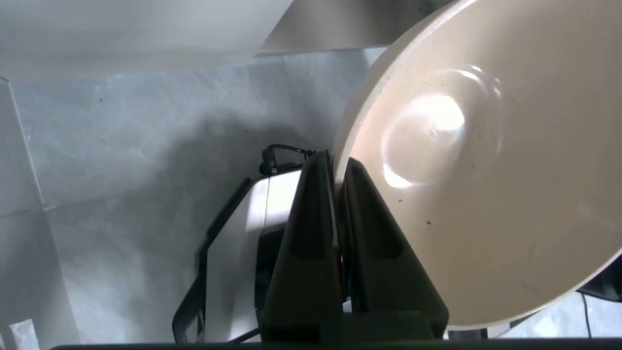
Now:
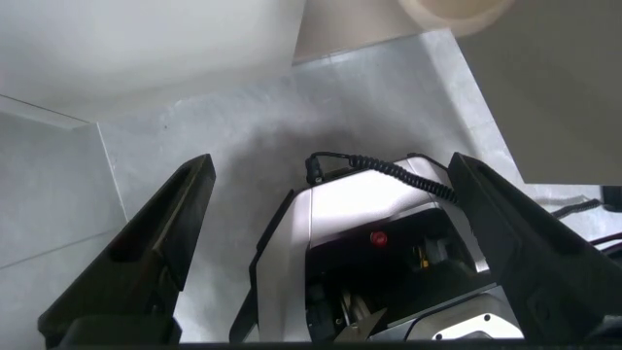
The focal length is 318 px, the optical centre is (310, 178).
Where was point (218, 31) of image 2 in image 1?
[207, 13]
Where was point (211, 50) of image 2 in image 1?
[191, 29]
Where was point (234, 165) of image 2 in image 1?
[177, 149]
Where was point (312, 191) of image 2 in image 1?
[269, 180]
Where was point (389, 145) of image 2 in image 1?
[330, 145]
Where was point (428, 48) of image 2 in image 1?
[368, 62]
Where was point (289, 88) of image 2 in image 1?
[241, 79]
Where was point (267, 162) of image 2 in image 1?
[213, 150]
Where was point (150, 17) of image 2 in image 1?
out of view
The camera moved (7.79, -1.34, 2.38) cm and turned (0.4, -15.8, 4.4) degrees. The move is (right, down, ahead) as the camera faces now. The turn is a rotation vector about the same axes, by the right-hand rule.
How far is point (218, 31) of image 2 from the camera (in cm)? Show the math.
Match in image 1: (207, 13)
Lens distortion: small
Corrected for the turn = (207, 13) rotated by (-0.4, 15.8, -4.4) degrees = (287, 29)
Shift in x = 287 - 218 = 69 px
Pixels from centre = 287 - 310 = -23 px
Depth = (focal length · move right - pixels from centre · move ahead) / shift = (318 · 7.79 - (-23) · 2.38) / 69 = (2477.22 - (-54.74)) / 69 = 2531.96 / 69 = 36.7 cm
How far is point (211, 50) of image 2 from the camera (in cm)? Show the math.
Match in image 1: (191, 29)
Lens distortion: small
Corrected for the turn = (191, 29) rotated by (-0.4, 15.8, -4.4) degrees = (274, 47)
Shift in x = 274 - 211 = 63 px
Pixels from centre = 274 - 310 = -36 px
Depth = (focal length · move right - pixels from centre · move ahead) / shift = (318 · 7.79 - (-36) · 2.38) / 63 = (2477.22 - (-85.68)) / 63 = 2562.9 / 63 = 40.7 cm
